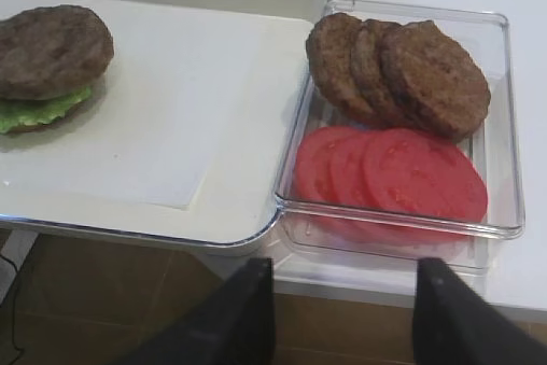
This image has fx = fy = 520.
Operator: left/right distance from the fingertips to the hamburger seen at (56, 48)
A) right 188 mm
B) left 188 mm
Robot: B
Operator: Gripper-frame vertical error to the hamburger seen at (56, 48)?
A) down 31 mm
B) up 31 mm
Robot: B
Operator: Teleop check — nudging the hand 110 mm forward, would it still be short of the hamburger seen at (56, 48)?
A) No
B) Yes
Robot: B
